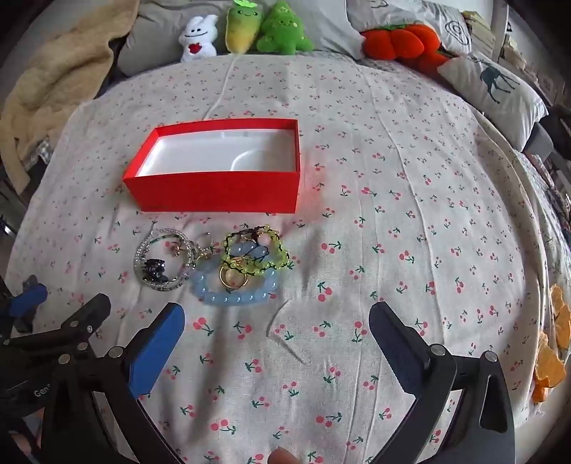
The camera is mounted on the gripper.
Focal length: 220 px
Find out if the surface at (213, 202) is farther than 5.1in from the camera yes
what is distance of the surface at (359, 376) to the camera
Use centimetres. The camera is 13.7cm from the surface at (359, 376).
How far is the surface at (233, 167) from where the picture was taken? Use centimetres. About 21.4cm from the camera.
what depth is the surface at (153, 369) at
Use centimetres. That's 6.5cm.
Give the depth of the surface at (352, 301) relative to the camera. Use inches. The depth is 6.9in.
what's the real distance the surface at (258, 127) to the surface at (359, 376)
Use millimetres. Just about 267mm.
